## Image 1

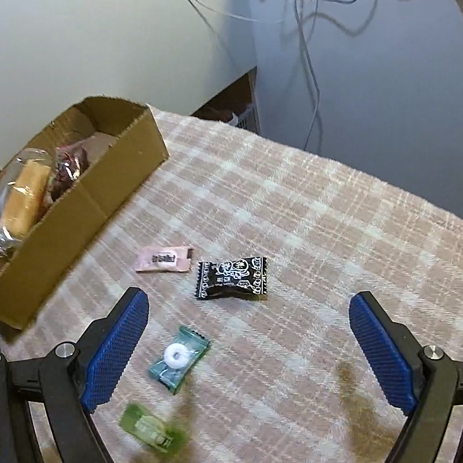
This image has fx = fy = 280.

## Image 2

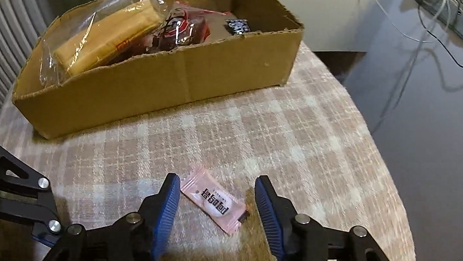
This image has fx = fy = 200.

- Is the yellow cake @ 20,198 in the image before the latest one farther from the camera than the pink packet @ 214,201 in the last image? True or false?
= true
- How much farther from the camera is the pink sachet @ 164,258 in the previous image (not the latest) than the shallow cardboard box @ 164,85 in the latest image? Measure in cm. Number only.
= 7.3
